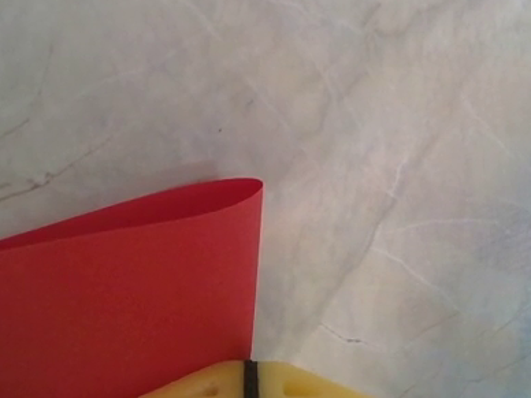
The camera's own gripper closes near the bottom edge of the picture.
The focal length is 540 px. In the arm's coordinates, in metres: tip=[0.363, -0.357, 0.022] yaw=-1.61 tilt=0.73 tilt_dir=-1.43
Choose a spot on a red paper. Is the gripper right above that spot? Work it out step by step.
Red paper: at (22, 322)
Going straight down, the gripper lands at: (241, 381)
Offset right in the image ≈ -0.034 m
Offset up in the image ≈ 0.029 m
Image right, in the arm's axes = (cos(yaw), sin(yaw)) = (cos(-1.61), sin(-1.61)) = (-0.039, -0.999)
Image up, in the arm's axes = (-sin(yaw), cos(yaw)) = (0.999, -0.039)
Move = offset right × image right + offset up × image up = -0.034 × (-0.039, -0.999) + 0.029 × (0.999, -0.039) = (0.030, 0.033) m
Target = tip + move = (0.363, -0.357) + (0.030, 0.033) = (0.393, -0.324) m
Length of the move = √(0.030² + 0.033²) = 0.045 m
Lined up (within 0.02 m)? 0.045 ≥ 0.02, so no
